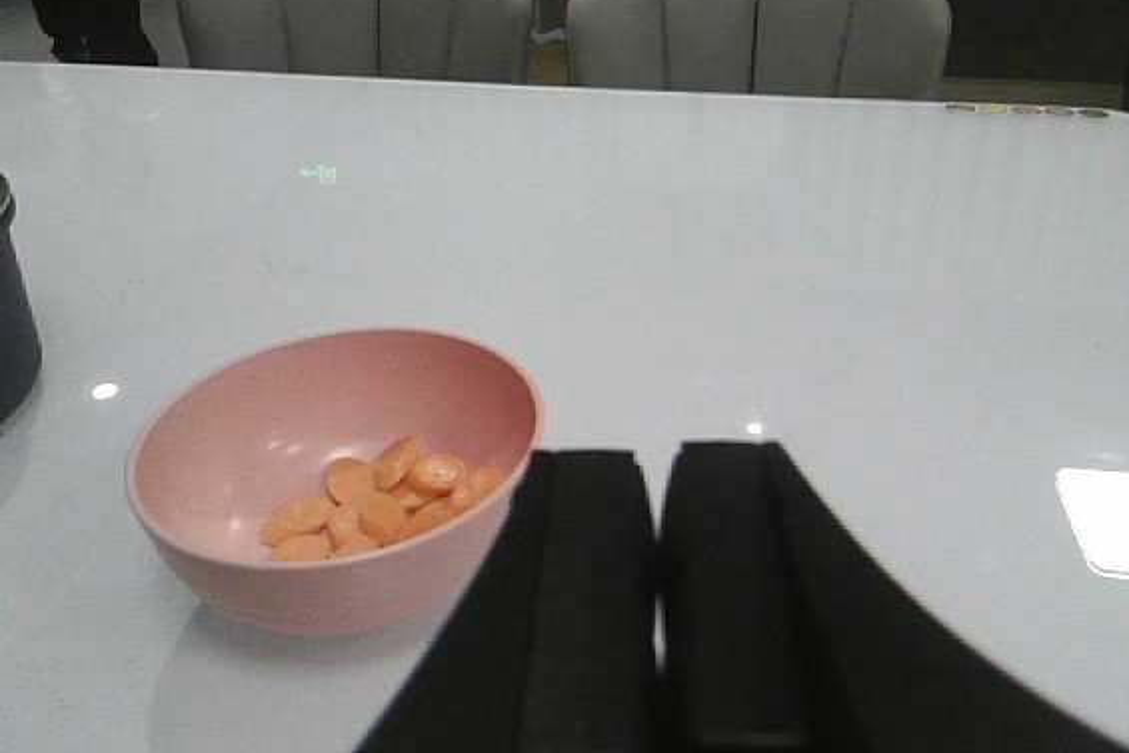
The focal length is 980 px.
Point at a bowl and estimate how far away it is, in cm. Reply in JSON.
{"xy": [246, 438], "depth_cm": 36.9}
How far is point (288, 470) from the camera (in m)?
0.376
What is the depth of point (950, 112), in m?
0.845
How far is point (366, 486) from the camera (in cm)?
37.1
